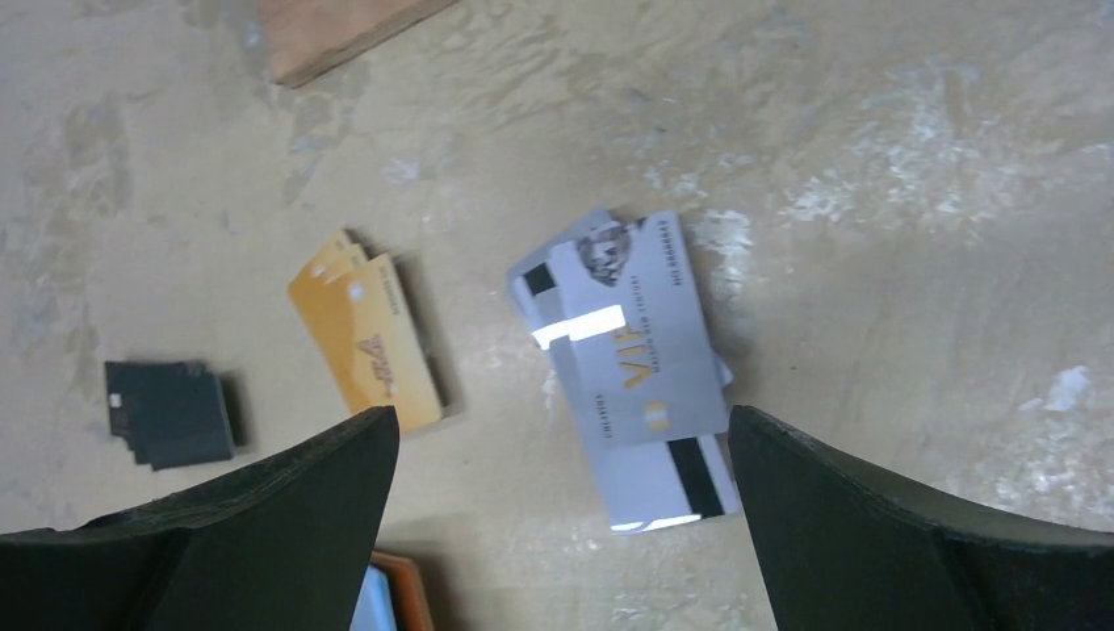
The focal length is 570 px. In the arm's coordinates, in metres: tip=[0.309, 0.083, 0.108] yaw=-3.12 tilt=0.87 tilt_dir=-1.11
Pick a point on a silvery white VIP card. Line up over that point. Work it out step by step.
Silvery white VIP card: at (648, 371)
Spot straight below the gripper: (655, 381)
Error right in the picture ~ -0.003 m
Error up in the picture ~ 0.004 m
Picture right, in the arm's axes = (cos(yaw), sin(yaw)) = (cos(-3.12), sin(-3.12)) = (-1.000, -0.022)
Picture up, in the arm's axes = (-sin(yaw), cos(yaw)) = (0.022, -1.000)
Move = error right * picture right + error up * picture up = -0.003 * (-1.000, -0.022) + 0.004 * (0.022, -1.000) = (0.003, -0.004) m
Goal = tip + move = (0.309, 0.083) + (0.003, -0.004) = (0.312, 0.079) m
Length of the move = sqrt(0.003**2 + (-0.004)**2) = 0.005 m
Already lined up (within 0.02 m)? 0.005 < 0.02, so yes
